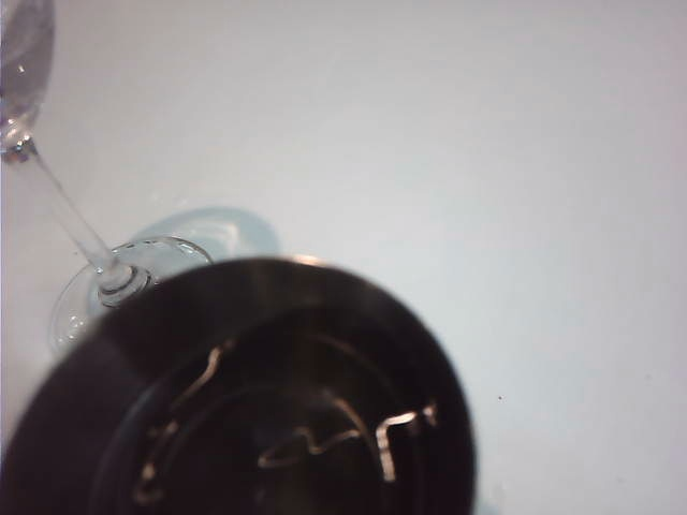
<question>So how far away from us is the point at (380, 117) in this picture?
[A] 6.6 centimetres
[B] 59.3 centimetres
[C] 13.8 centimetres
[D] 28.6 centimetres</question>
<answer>D</answer>
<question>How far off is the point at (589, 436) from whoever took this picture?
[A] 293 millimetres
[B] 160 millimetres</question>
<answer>B</answer>
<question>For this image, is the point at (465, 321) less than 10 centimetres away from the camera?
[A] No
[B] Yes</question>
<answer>A</answer>
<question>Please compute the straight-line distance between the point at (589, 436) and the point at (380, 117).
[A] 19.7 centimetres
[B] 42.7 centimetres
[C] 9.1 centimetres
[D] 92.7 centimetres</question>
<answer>A</answer>
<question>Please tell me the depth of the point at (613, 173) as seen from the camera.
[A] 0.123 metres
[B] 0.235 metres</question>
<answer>B</answer>
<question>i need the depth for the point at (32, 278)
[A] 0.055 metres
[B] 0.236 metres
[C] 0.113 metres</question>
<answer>B</answer>
